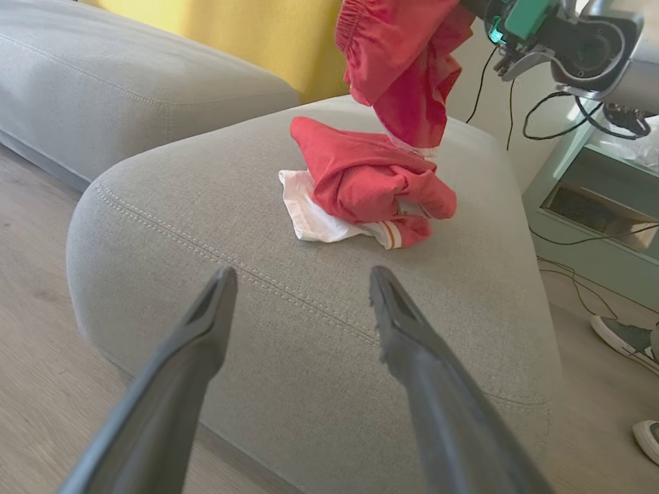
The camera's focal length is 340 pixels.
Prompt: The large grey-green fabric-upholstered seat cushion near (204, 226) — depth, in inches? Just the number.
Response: 12

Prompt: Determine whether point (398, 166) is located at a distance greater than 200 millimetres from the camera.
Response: yes

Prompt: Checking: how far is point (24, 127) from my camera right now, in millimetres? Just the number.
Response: 681

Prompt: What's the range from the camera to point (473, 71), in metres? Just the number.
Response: 1.29

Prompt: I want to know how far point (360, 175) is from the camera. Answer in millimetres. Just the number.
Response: 298

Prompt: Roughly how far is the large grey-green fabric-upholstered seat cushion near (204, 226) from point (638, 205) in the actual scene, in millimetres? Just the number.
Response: 1459

